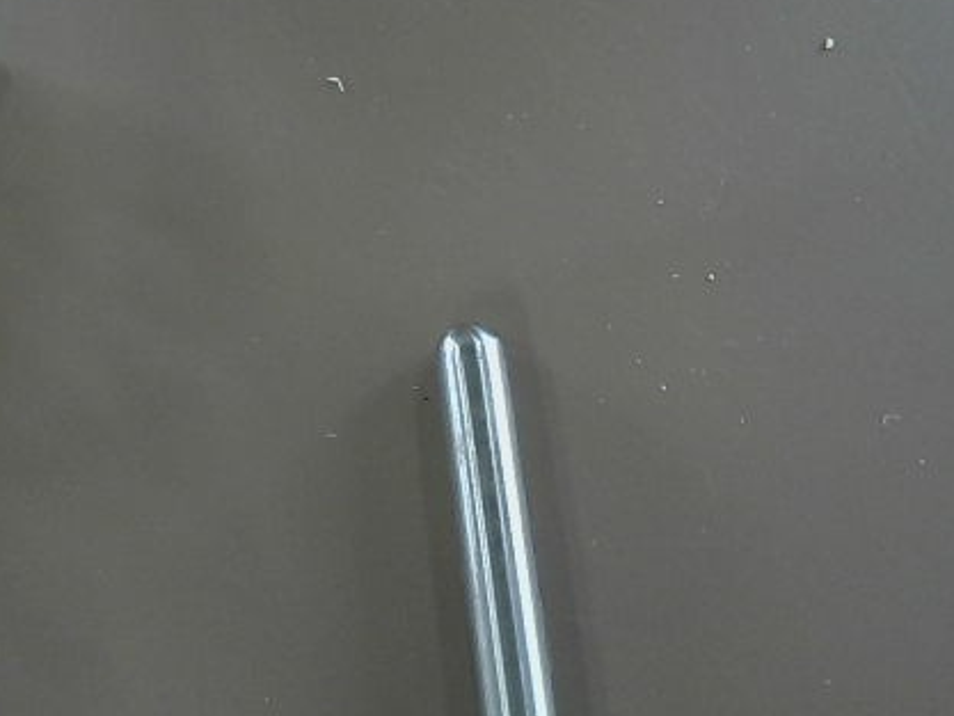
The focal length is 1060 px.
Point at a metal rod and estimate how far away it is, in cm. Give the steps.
Position in the image: (513, 671)
Endpoints: (464, 545), (530, 537)
Span in the image = √((530 − 464)² + (545 − 537)²) = 66 px
True span ≈ 2.1 cm
Distance from the camera = focal length × true span / span in the image = 1060 × 2.1 / 66 = 33.7 cm
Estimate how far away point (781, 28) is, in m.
0.386
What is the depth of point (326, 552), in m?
0.345
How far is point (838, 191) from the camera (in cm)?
37.3
